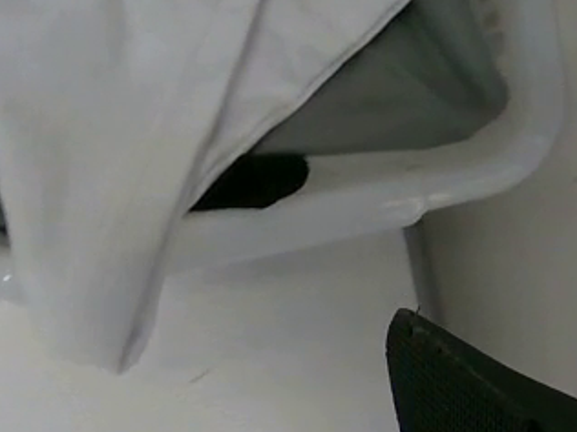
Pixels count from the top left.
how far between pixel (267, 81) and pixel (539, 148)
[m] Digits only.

0.099

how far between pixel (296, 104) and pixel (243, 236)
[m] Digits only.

0.054

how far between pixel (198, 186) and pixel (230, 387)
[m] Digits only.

0.139

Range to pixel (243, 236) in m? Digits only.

0.239

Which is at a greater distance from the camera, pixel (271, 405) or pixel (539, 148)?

pixel (271, 405)

